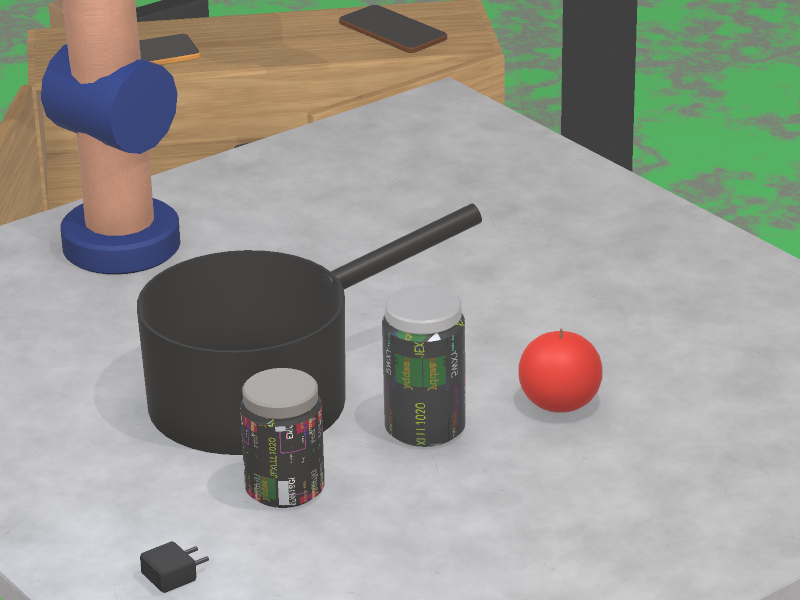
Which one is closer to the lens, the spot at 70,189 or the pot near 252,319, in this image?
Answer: The pot near 252,319
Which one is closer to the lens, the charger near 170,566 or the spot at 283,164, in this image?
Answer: The charger near 170,566
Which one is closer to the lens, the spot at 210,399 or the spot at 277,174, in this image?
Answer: The spot at 210,399
